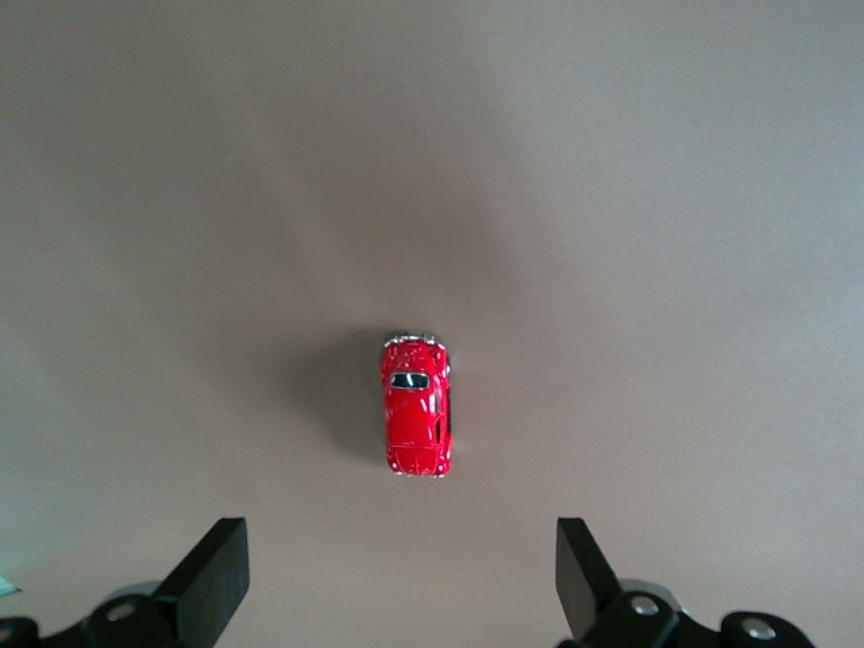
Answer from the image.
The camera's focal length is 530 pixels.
Operator: will need to grip the toy at (416, 407), how wide is it
No need to be exact.
Robot: 45 millimetres
